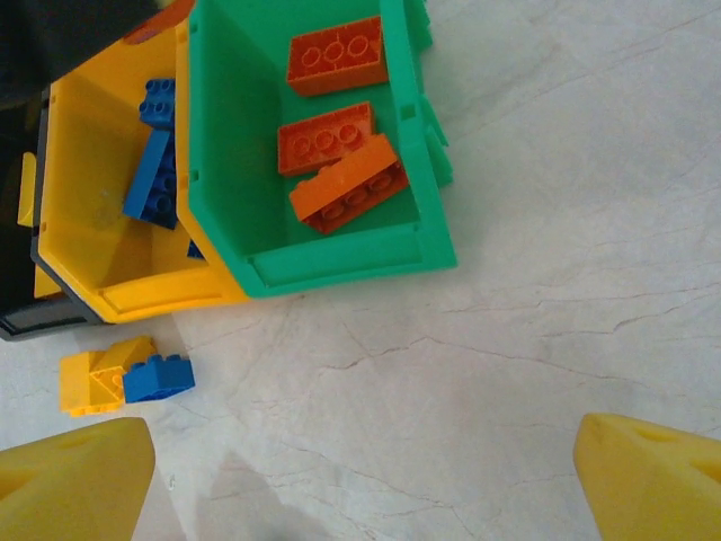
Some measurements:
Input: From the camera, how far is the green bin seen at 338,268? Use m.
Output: 0.229 m.
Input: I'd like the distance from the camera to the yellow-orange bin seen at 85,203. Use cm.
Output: 29.1 cm.
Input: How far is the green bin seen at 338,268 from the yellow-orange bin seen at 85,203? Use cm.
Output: 18.7 cm.
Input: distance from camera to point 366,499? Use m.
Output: 0.242 m.
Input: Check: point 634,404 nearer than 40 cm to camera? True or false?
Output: True.
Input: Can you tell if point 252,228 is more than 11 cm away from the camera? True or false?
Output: True.
